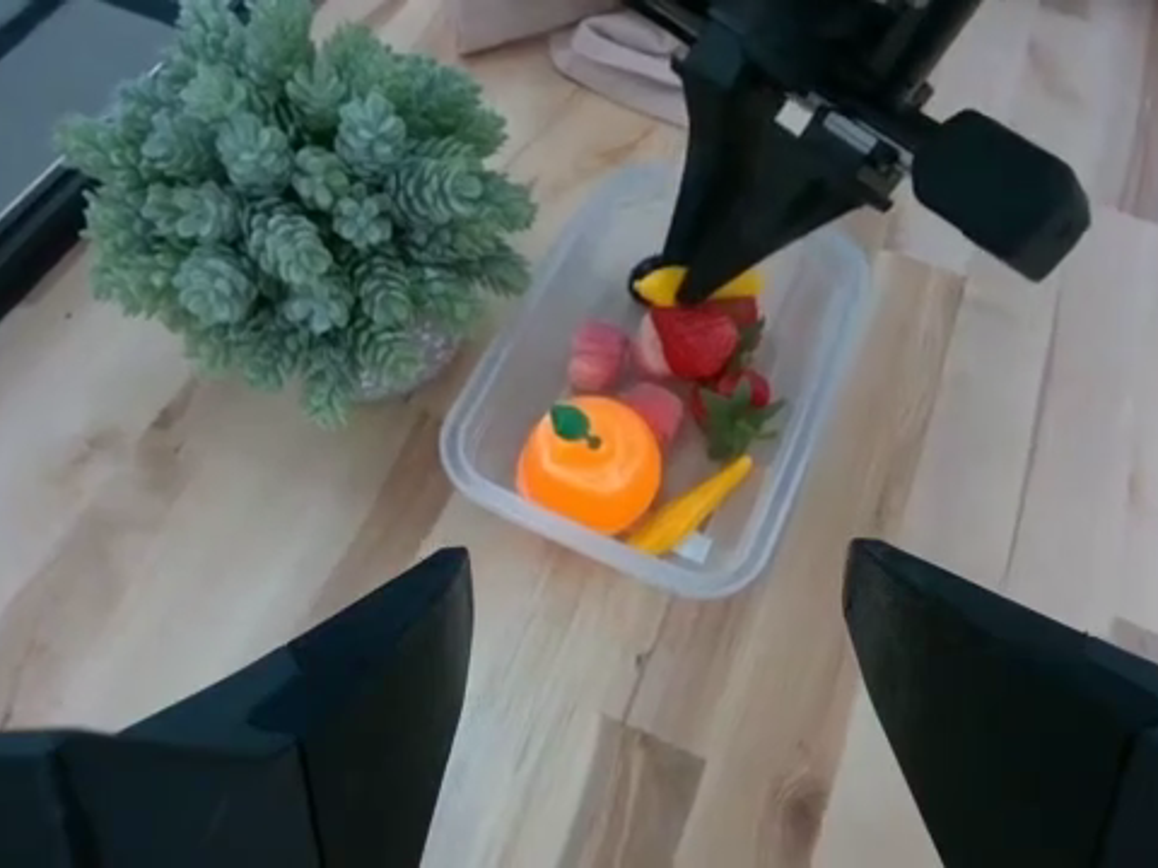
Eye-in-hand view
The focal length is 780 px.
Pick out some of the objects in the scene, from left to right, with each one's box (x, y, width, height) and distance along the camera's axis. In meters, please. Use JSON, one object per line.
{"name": "green potted plant", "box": [58, 0, 475, 427], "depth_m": 0.248}
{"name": "clear plastic container", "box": [441, 164, 432, 434], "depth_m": 0.375}
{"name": "orange toy fruit", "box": [516, 395, 147, 140], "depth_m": 0.279}
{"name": "red strawberry", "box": [567, 321, 63, 72], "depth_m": 0.327}
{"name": "red strawberry", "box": [620, 381, 65, 70], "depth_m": 0.315}
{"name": "yellow toy banana", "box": [627, 456, 126, 101], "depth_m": 0.309}
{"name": "red strawberry", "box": [632, 316, 41, 63], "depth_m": 0.327}
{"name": "red strawberry", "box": [690, 371, 94, 90], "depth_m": 0.314}

